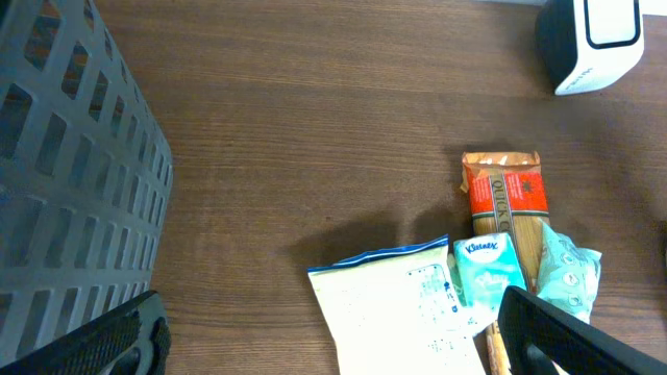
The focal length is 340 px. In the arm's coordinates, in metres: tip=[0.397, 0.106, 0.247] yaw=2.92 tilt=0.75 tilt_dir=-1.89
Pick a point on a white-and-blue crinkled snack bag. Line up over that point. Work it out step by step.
White-and-blue crinkled snack bag: at (568, 277)
Going straight down, the gripper lands at: (308, 293)
Error right in the picture ≈ 0.238 m
Error up in the picture ≈ 0.016 m
Picture right, in the arm's axes = (cos(yaw), sin(yaw)) = (cos(2.92), sin(2.92)) = (-0.976, 0.220)
Picture up, in the arm's axes = (-sin(yaw), cos(yaw)) = (-0.220, -0.976)
Move = error right × picture right + error up × picture up = 0.238 × (-0.976, 0.220) + 0.016 × (-0.220, -0.976) = (-0.236, 0.037) m
New position = tip + move = (0.397, 0.106) + (-0.236, 0.037) = (0.161, 0.143) m
Length of the move = √((-0.236)² + 0.037²) = 0.239 m
Lined up before the move (within 0.02 m)? 0.239 ≥ 0.02, so no
